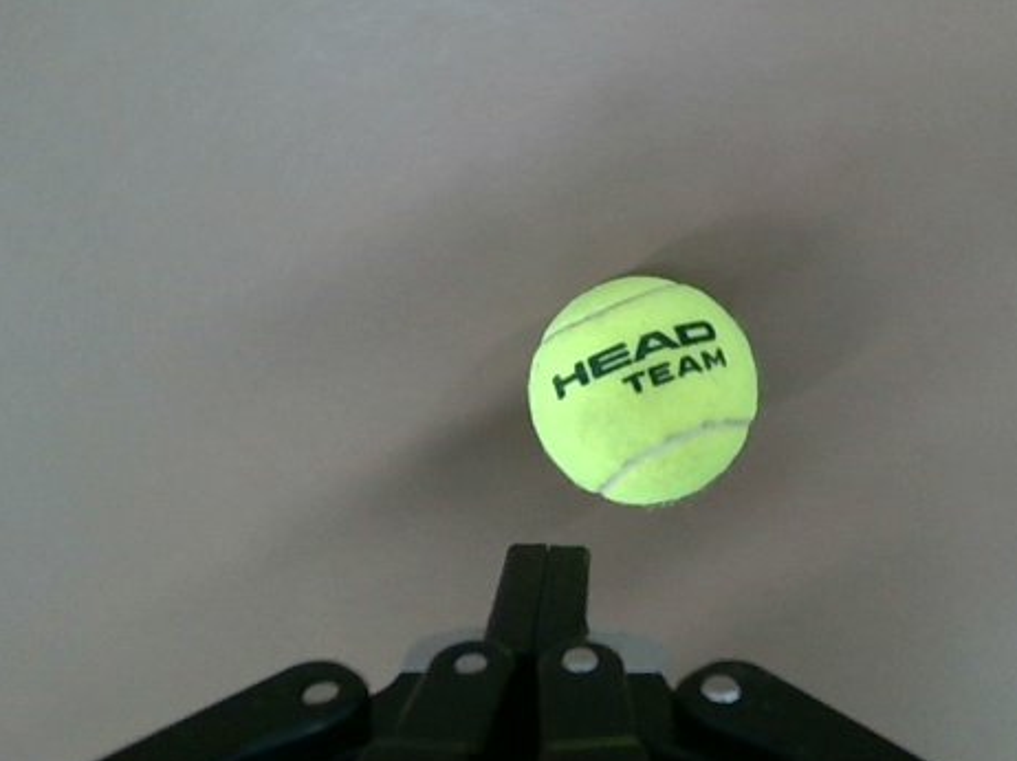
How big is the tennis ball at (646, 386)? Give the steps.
True span ≈ 6.3 cm
Endpoints: (563, 470), (723, 310)
Span in pixels = √((723 - 563)² + (470 - 310)²) = 226 px
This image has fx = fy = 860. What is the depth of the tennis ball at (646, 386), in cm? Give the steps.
Depth = focal length × true span / span in pixels = 860 × 6.3 / 226 = 24.0 cm
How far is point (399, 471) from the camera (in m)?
0.281
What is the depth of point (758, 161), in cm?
26.6
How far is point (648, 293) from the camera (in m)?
0.237
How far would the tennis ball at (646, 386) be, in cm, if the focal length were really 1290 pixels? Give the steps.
Depth = focal length × true span / span in pixels = 1290 × 6.3 / 226 = 36.0 cm
